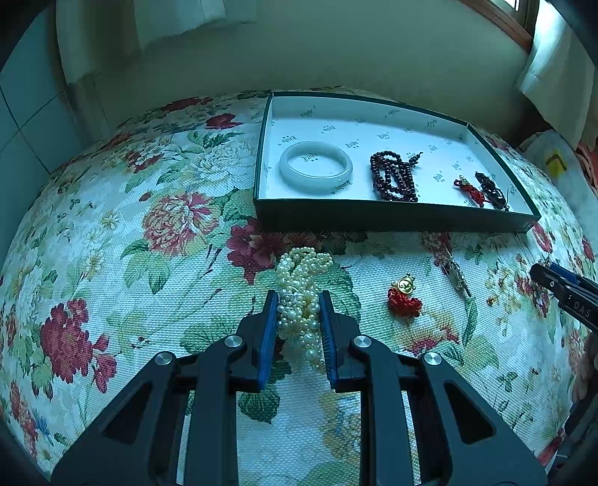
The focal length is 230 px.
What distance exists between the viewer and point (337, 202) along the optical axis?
0.477 feet

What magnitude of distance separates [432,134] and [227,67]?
430 mm

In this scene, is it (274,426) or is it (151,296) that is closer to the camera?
(274,426)

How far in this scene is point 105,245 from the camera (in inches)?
6.13

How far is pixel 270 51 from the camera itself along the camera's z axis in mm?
365

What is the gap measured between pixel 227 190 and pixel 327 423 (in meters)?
0.193

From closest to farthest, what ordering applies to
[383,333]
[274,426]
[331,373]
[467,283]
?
1. [331,373]
2. [274,426]
3. [383,333]
4. [467,283]

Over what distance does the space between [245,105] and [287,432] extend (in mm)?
436

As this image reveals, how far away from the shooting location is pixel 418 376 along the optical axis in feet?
0.201

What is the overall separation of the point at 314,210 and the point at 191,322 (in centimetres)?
10.9

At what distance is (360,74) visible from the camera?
420 mm

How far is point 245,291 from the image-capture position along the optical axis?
0.472ft

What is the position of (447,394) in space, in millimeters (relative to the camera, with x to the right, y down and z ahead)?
(47, 48, 49)

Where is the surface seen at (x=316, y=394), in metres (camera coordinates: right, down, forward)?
(0.010, 0.086, 0.109)

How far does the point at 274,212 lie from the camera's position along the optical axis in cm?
15.1

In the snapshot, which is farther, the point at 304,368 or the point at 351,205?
the point at 351,205

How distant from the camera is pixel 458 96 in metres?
0.438
